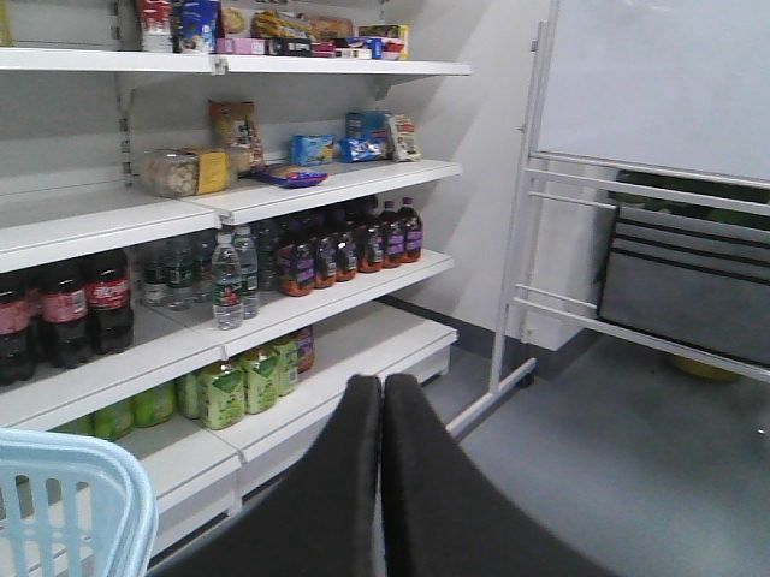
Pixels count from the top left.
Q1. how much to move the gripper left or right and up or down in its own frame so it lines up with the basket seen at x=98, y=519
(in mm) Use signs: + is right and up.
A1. -161, -188

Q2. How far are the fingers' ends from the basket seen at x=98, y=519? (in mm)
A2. 301

